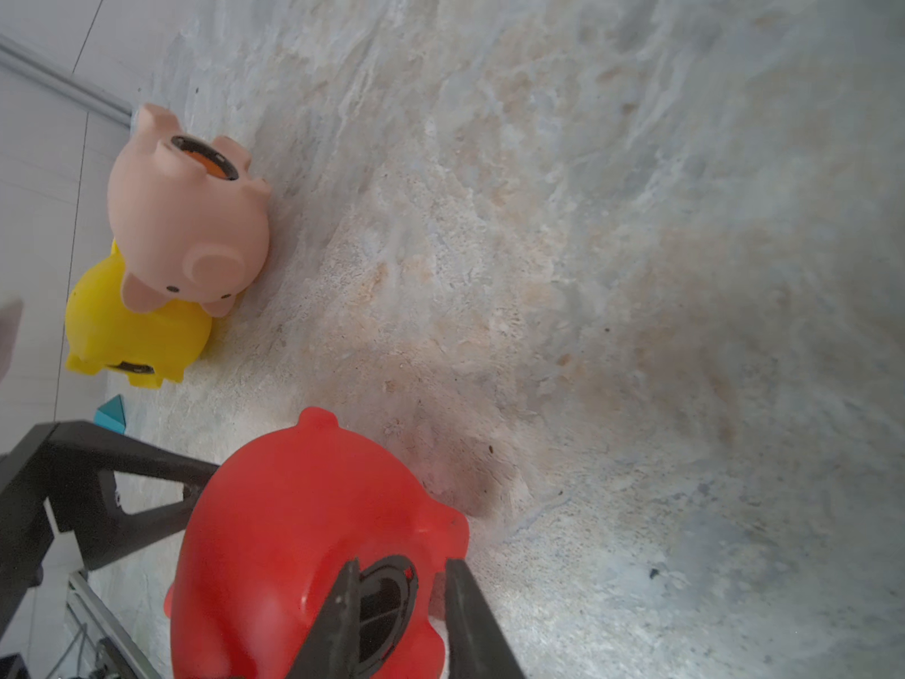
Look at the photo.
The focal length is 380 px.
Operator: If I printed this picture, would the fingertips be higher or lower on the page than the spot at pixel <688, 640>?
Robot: higher
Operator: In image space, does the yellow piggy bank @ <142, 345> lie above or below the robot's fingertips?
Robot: above
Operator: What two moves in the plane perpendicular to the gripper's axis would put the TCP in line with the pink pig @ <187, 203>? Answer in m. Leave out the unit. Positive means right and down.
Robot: (-0.140, -0.062)
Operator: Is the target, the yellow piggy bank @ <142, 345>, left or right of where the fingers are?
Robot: left
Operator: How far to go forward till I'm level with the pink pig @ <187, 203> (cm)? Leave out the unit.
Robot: 19.7
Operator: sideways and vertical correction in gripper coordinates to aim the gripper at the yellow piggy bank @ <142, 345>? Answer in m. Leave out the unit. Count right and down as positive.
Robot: (-0.211, 0.039)
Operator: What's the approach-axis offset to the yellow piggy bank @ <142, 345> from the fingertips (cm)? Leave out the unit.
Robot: 21.4
